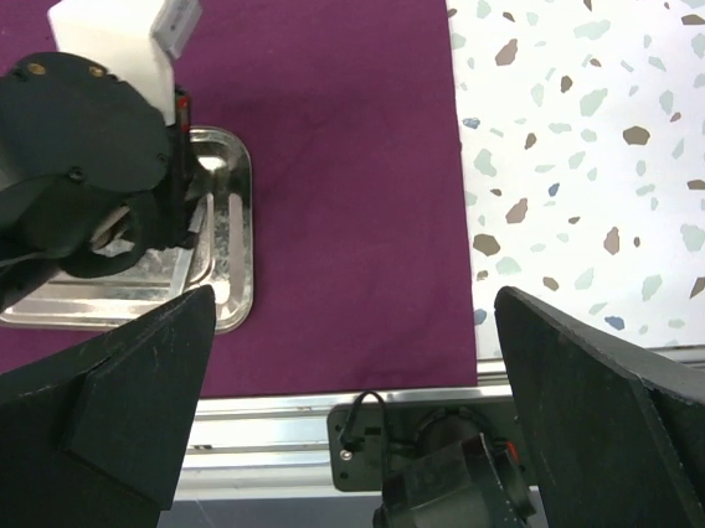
Teleop here — fingers closer to the cloth at (317, 56) or the tray at (71, 304)? Tell me briefly.
Nearer: the cloth
